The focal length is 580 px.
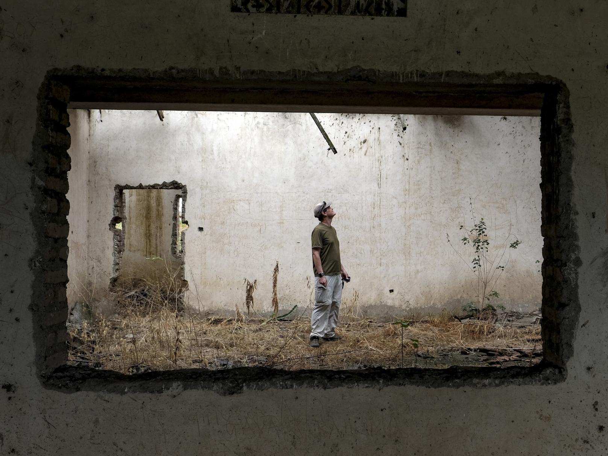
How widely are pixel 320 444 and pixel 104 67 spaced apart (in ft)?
6.20

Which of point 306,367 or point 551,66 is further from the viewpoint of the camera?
point 306,367

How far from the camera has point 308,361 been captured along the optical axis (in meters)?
5.60

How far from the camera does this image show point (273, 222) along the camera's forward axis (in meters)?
8.40

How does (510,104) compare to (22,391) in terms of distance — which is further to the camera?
(510,104)

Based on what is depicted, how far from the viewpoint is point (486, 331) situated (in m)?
7.27

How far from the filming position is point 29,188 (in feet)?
8.61

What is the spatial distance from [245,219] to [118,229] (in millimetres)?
2058

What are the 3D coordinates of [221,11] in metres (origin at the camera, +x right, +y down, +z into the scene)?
(-0.36, -0.95, 2.58)

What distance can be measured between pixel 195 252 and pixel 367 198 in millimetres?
2561

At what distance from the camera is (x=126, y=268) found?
9487 millimetres

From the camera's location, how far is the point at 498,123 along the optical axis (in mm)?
8326

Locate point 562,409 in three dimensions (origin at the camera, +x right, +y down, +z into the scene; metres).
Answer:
(1.15, 0.81, 2.49)

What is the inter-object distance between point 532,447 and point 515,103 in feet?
5.84

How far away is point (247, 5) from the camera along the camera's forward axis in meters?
2.61

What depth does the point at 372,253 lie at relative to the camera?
8343 mm

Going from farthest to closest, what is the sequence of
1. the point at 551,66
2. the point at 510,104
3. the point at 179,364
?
1. the point at 179,364
2. the point at 510,104
3. the point at 551,66

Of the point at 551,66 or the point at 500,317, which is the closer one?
the point at 551,66

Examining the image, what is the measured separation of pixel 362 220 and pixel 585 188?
588 centimetres

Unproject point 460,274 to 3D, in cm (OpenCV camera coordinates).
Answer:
(228, 68, 826)

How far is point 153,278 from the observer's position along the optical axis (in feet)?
31.1

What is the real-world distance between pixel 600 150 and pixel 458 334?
5.02 metres

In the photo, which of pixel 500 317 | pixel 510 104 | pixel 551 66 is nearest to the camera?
pixel 551 66
